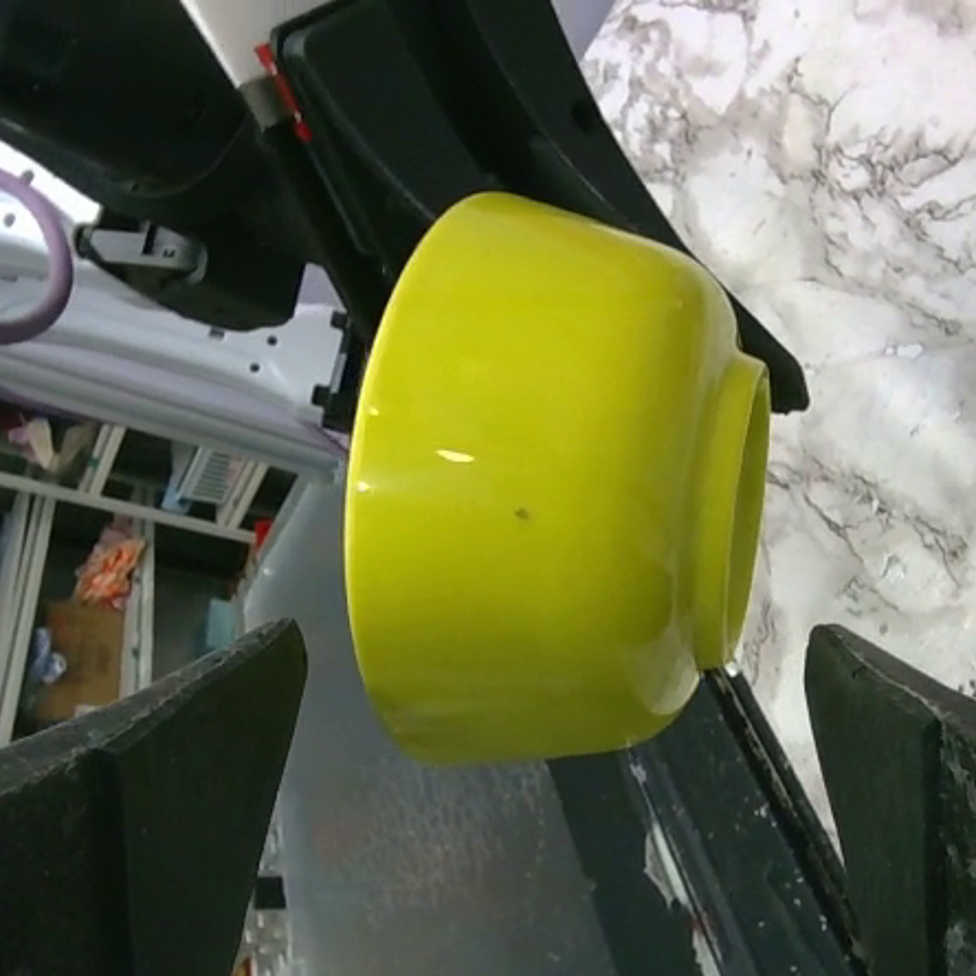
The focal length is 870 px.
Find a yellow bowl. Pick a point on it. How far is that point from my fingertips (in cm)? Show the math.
Where the fingertips would meet: at (548, 647), depth ~ 14.9 cm
Yellow bowl: at (559, 471), depth ~ 12.1 cm
Forward = object depth - fingertip depth = 12.1 - 14.9 = -2.8 cm
Right of the fingertips ~ 0.3 cm
Down from the fingertips ~ -2.8 cm
Distance = sqrt(forward**2 + right**2 + down**2) = sqrt((-2.8)**2 + 0.3**2 + (-2.8)**2) = 4.0 cm
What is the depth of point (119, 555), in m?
2.568
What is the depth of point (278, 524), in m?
1.020
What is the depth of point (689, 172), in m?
0.534
